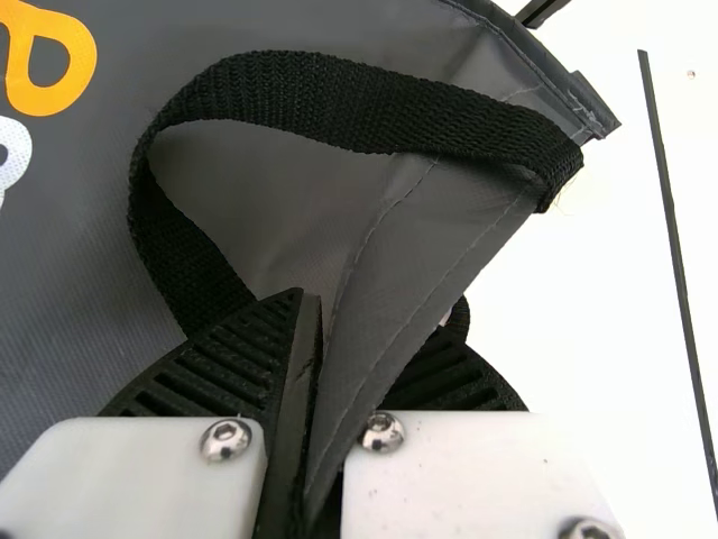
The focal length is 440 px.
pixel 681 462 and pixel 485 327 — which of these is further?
pixel 681 462

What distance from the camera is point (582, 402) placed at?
41.6cm

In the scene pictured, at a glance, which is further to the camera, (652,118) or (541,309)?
(652,118)

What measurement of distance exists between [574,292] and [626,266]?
8.2 cm

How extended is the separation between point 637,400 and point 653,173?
252 mm

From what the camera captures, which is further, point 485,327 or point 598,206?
point 598,206

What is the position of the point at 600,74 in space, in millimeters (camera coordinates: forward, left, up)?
(479, -267, 207)

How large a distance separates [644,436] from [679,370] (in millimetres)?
88

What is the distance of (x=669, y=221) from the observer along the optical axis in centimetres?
49.3

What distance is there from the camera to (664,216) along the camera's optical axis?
1.611ft

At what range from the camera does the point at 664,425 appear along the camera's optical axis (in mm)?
455

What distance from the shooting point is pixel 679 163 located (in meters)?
0.513

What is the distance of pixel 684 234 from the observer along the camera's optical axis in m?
0.500

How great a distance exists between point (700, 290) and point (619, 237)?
0.446 ft

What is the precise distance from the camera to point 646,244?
1.556 ft

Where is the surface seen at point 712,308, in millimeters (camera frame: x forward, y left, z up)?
(502, -410, -53)

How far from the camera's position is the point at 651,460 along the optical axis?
44.3 centimetres
